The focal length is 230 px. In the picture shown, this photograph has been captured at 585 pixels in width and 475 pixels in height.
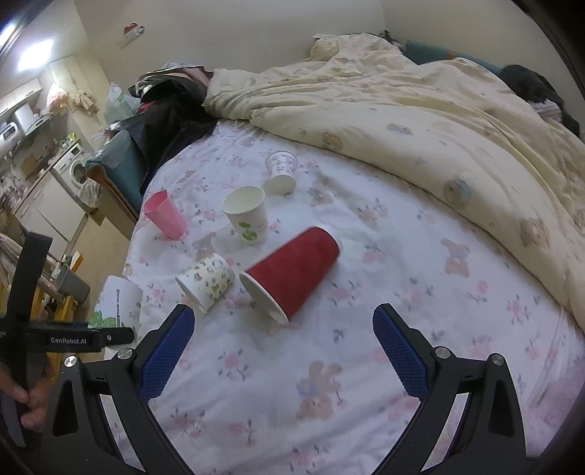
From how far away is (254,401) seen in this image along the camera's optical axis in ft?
0.739

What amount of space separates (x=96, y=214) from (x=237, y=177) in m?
0.882

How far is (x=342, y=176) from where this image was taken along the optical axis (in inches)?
16.43

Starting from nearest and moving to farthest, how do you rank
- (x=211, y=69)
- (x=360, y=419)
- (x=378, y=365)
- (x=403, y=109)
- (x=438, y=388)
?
(x=438, y=388), (x=360, y=419), (x=378, y=365), (x=403, y=109), (x=211, y=69)

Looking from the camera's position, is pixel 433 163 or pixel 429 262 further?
pixel 433 163

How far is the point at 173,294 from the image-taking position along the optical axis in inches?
13.85

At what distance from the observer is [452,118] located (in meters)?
0.361

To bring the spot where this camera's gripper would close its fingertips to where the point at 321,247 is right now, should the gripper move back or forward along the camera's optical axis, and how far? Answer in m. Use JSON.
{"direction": "forward", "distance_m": 0.151}

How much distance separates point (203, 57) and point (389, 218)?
61.15 inches

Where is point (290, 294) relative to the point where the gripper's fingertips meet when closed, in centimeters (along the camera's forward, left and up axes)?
(11.7, -0.7, -2.1)

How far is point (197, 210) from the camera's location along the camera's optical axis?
0.468m

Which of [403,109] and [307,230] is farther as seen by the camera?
[403,109]

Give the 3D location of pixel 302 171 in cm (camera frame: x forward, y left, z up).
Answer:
(47.3, -4.1, 15.6)

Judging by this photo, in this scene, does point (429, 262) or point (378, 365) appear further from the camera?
point (429, 262)

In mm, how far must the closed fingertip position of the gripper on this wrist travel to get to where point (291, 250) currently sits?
149

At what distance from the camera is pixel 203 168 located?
0.573 metres

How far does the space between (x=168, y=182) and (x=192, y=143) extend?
0.786ft

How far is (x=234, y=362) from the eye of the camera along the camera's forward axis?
26.4cm

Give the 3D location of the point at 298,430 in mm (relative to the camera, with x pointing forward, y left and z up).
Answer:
(187, -17, -211)

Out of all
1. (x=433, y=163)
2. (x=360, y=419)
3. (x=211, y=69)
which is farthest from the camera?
(x=211, y=69)

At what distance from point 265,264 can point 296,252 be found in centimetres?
4.0

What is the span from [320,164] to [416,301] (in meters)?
0.337

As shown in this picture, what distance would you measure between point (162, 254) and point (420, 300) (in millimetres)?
463

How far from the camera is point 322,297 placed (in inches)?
11.58

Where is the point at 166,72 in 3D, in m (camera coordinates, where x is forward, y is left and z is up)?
(0.868, 0.659, 0.966)

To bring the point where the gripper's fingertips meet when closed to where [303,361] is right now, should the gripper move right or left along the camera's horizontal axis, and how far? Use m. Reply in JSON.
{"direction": "right", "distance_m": 0.023}

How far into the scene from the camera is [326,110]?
46.7 cm
